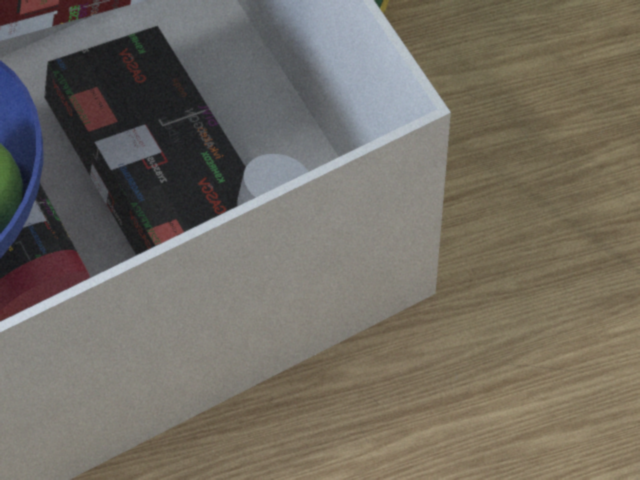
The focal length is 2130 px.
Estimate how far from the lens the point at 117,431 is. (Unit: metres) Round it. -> 1.3 metres
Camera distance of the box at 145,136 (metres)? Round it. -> 1.3 metres
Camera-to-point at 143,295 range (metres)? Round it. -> 1.1 metres
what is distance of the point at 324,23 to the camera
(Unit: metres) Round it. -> 1.3 metres
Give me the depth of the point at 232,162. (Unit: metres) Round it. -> 1.3 metres
